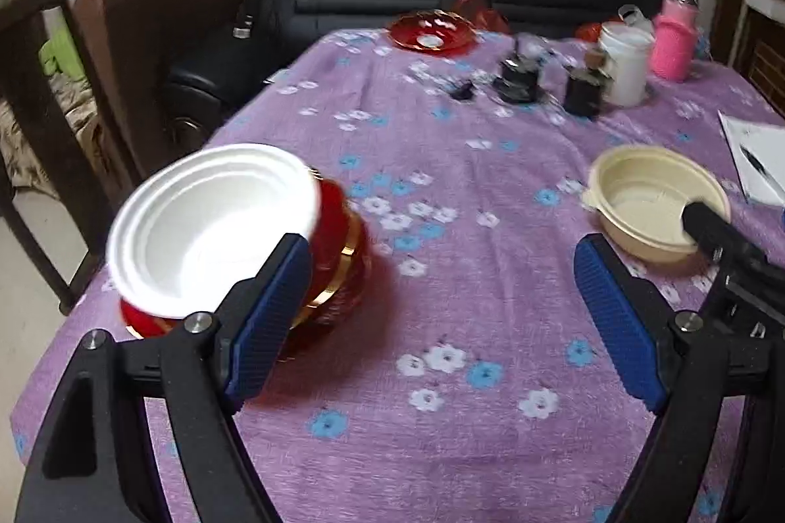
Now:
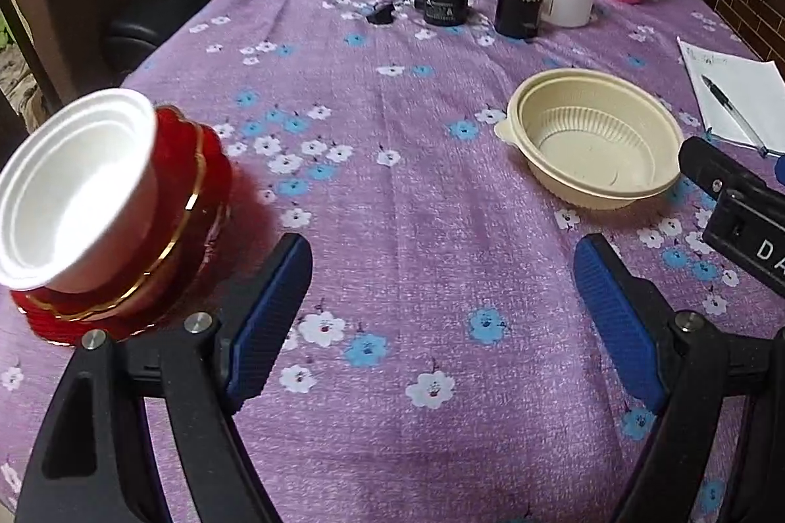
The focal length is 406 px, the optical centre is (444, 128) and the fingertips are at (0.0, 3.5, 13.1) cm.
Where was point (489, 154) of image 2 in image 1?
[570, 217]
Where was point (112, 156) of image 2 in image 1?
[243, 202]
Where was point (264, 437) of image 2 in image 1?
[398, 449]
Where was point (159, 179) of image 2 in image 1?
[319, 229]
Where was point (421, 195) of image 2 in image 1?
[520, 251]
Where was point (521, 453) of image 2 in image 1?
[611, 450]
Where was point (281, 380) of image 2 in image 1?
[411, 401]
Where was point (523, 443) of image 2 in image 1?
[612, 443]
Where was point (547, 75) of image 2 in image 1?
[617, 152]
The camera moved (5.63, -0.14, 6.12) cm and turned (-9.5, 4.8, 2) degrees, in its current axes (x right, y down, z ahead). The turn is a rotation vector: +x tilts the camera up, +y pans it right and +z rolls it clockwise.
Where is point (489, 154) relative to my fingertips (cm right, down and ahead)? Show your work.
Same point in image 1: (570, 217)
Lens distortion: too large to triangulate
Estimated depth ≈ 33.1 cm
Right of the camera = (x − centre x) × depth ÷ focal length = (489 − 444) × 33.1 ÷ 406 = 3.7 cm
Down from the camera = (y − centre y) × depth ÷ focal length = (154 − 128) × 33.1 ÷ 406 = 2.1 cm
Offset = (right, down, depth) − fingertips = (3.7, 2.1, 33.1) − (0.0, 3.5, 13.1) = (3.7, -1.4, 20.0) cm
Between the fingers? no
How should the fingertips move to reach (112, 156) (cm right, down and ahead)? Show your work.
Same point in image 1: (243, 202)
Lens distortion: too large to triangulate
Estimated depth ≈ 20.3 cm
Right of the camera ≈ -22.2 cm
Down from the camera ≈ 1.8 cm
Offset = (right, down, depth) − fingertips = (-22.2, 1.8, 20.3) − (0.0, 3.5, 13.1) = (-22.2, -1.7, 7.2) cm
Between the fingers? no
